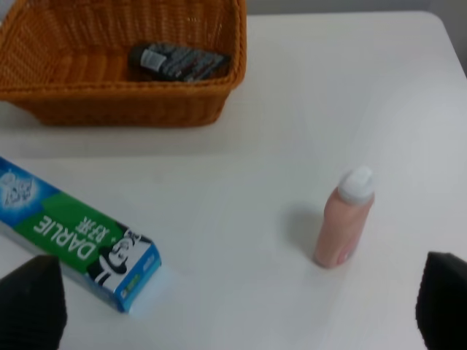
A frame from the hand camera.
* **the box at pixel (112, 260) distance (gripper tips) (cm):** 30
